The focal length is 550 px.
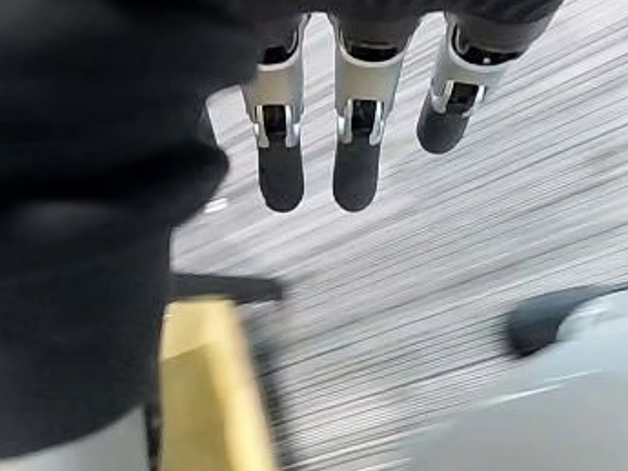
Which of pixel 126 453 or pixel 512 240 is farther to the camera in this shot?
pixel 512 240

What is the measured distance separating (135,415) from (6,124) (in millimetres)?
36

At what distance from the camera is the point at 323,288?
61.2 cm

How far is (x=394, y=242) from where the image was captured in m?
0.58

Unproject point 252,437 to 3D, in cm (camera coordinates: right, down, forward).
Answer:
(-6.1, 19.8, 54.3)

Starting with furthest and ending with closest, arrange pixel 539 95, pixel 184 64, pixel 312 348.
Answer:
pixel 312 348 > pixel 539 95 > pixel 184 64

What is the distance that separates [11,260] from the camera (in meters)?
0.05

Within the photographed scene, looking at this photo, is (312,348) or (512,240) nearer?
(512,240)

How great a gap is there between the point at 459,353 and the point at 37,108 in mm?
541

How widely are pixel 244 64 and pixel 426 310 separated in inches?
20.58

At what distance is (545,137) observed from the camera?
51.7 cm

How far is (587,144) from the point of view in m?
0.50

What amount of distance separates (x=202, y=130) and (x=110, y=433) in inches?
1.37

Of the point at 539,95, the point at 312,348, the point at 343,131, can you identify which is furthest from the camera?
the point at 312,348

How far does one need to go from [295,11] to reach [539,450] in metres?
0.14

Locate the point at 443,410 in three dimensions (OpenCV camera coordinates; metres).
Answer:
(0.129, 0.174, 0.547)

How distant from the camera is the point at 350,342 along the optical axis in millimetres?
595

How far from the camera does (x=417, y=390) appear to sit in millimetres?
560

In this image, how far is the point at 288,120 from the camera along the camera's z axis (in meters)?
0.15

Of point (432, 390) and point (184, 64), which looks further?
point (432, 390)

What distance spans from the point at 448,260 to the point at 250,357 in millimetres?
260

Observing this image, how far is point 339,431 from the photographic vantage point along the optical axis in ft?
1.95

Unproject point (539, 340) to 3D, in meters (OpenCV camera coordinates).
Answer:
(0.207, 0.097, 0.500)
